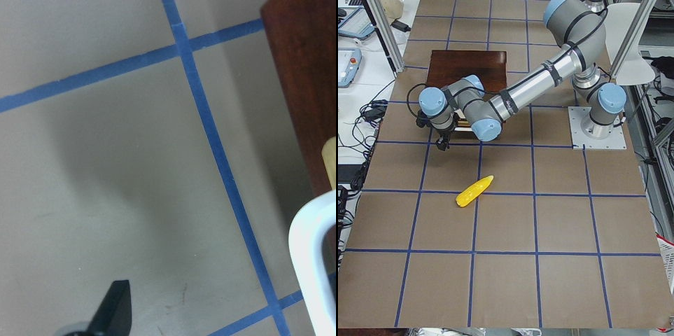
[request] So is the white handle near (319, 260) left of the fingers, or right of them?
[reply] right
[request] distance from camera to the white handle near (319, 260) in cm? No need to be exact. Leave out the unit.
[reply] 14
